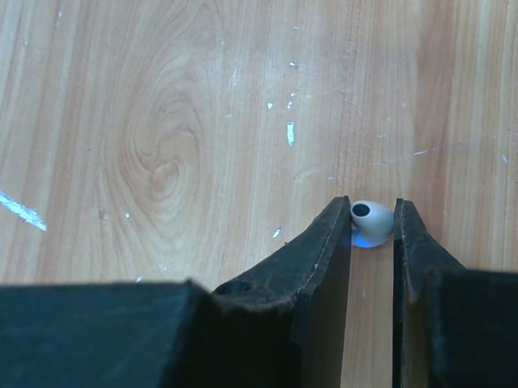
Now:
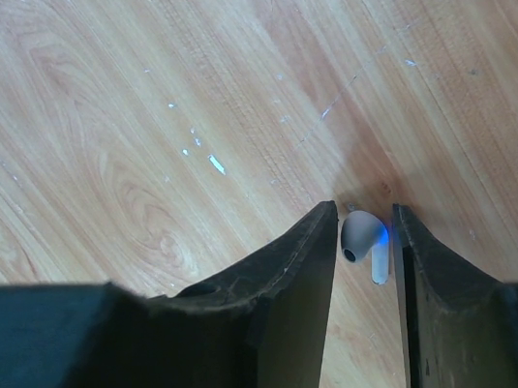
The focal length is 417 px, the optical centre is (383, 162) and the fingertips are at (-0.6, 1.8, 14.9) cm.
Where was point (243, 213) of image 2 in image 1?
[277, 188]
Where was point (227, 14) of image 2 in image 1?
[397, 38]
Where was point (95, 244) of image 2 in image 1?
[79, 124]
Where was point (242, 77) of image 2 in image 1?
[372, 85]
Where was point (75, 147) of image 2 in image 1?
[161, 33]
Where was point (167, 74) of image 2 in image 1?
[312, 41]
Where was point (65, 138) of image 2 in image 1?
[159, 21]
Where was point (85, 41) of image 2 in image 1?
out of view
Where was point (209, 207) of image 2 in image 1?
[247, 164]
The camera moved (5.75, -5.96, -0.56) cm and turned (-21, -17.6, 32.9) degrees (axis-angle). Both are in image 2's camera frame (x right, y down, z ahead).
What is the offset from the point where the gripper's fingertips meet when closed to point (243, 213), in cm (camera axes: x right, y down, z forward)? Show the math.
Match in image 1: (277, 188)
Lens distortion: small
With the camera's turn undone = (277, 188) rotated by (21, 17.6, -32.9) degrees = (388, 58)
Shift in y = 58 - 213 = -155 px
Pixels from centre = 58 - 162 = -104 px
Depth = (focal length * move down - pixels from centre * move ahead) / shift = (417 * (-5.96) - (-104) * (-0.56)) / (-155) = (-2485.32 - 58.24) / (-155) = -2543.56 / (-155) = 16.4 cm
Right of the camera = (x - centre x) * depth / focal length = (243 - 383) * 16.4 / 417 = -5.5 cm
Down from the camera = (y - centre y) * depth / focal length = (213 - 162) * 16.4 / 417 = 2.0 cm
From the fingertips = (right, down, depth) - fingertips = (-5.5, 2.0, 16.4) - (-0.6, 1.8, 14.9) = (-4.9, 0.2, 1.5) cm
Between the fingers? maybe
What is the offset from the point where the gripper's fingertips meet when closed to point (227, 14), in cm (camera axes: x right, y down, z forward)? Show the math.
Match in image 1: (397, 38)
Lens distortion: small
With the camera's turn undone = (397, 38) rotated by (21, 17.6, -32.9) degrees = (401, -183)
Shift in y = -183 - 14 = -197 px
Pixels from centre = -183 - 162 = -345 px
Depth = (focal length * move down - pixels from centre * move ahead) / shift = (417 * (-5.96) - (-345) * (-0.56)) / (-197) = (-2485.32 - 193.2) / (-197) = -2678.52 / (-197) = 13.6 cm
Right of the camera = (x - centre x) * depth / focal length = (227 - 383) * 13.6 / 417 = -5.1 cm
Down from the camera = (y - centre y) * depth / focal length = (14 - 162) * 13.6 / 417 = -4.8 cm
From the fingertips = (right, down, depth) - fingertips = (-5.1, -4.8, 13.6) - (-0.6, 1.8, 14.9) = (-4.5, -6.6, -1.3) cm
Between the fingers? no
